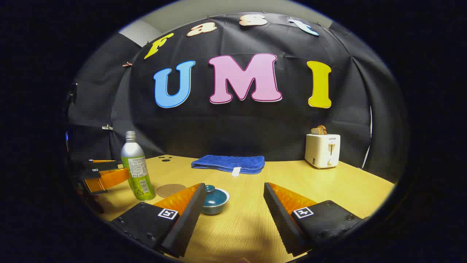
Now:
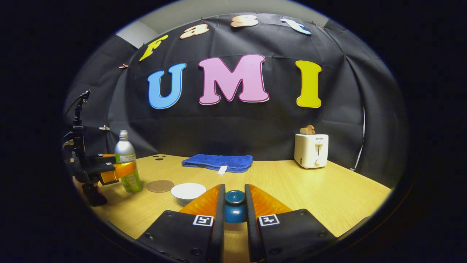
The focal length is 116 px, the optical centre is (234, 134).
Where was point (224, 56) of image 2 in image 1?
[235, 54]
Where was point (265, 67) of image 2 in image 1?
[277, 67]
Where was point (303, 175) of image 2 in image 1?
[316, 175]
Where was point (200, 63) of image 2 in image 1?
[210, 61]
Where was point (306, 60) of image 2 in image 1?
[316, 60]
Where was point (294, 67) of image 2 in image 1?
[305, 67]
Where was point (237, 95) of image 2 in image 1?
[250, 94]
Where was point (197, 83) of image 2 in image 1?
[207, 82]
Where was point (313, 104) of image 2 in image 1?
[324, 104]
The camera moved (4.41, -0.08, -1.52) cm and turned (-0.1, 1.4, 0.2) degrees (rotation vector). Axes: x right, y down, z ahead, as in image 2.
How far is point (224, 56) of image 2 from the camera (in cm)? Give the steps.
Match in image 1: (235, 54)
Lens distortion: too large to triangulate
Depth by eye: about 48.9 cm
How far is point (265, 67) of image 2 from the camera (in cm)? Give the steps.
Match in image 1: (277, 67)
Lens distortion: too large to triangulate
Depth by eye: about 46.9 cm
